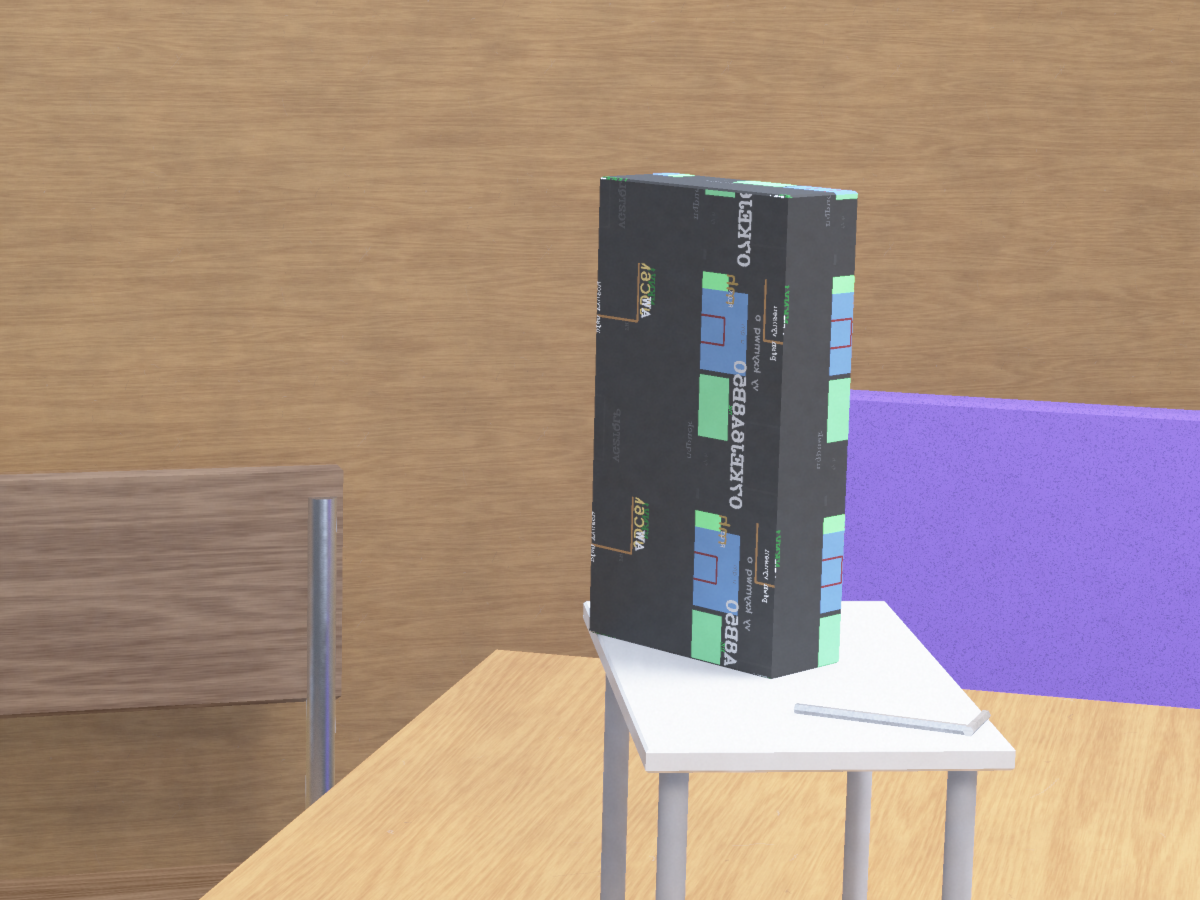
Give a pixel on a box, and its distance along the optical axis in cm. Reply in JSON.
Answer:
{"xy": [722, 418], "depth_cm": 99.4}

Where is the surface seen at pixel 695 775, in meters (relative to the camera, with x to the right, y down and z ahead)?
(0.047, 0.160, 1.378)

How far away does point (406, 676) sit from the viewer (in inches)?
116.98

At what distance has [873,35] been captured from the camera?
2999 millimetres

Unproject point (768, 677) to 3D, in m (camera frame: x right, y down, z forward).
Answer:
(0.060, 0.081, 0.992)

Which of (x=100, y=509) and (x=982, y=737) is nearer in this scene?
(x=982, y=737)

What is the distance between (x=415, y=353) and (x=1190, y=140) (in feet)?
3.001

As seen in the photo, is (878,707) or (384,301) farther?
(384,301)

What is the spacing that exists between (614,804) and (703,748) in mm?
198

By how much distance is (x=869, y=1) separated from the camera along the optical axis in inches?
117.77

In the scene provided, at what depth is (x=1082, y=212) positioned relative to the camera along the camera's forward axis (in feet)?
10.197

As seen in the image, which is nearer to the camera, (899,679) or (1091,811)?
(899,679)

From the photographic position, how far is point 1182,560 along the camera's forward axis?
7.492ft

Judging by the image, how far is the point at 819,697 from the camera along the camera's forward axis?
97.0cm

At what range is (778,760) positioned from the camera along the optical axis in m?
0.906

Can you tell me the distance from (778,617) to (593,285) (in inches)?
78.03

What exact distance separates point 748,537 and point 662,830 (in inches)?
4.74

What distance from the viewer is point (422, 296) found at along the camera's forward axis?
290.4 cm
